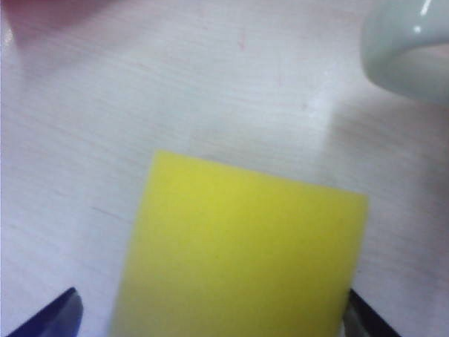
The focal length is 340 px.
The left/right gap between the gripper fingers and the sponge seen at (241, 253) measures 9 mm right.
The remaining forward travel before the fingers are even with the sponge seen at (241, 253) is 12 mm.
